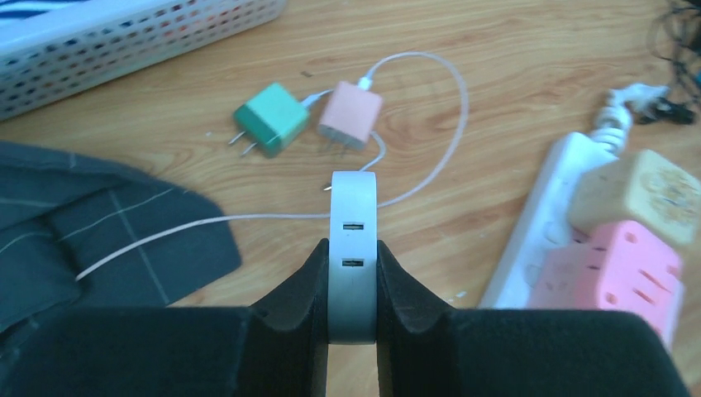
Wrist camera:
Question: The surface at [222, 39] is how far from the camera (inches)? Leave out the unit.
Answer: 12.2

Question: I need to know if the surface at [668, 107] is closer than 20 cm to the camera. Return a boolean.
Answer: false

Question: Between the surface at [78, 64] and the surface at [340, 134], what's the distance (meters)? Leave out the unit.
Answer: 0.182

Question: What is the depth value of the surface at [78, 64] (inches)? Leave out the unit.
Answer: 9.1

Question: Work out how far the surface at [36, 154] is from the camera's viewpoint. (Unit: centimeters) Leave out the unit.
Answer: 19.4

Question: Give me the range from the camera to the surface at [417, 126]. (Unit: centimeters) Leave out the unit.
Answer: 32.5

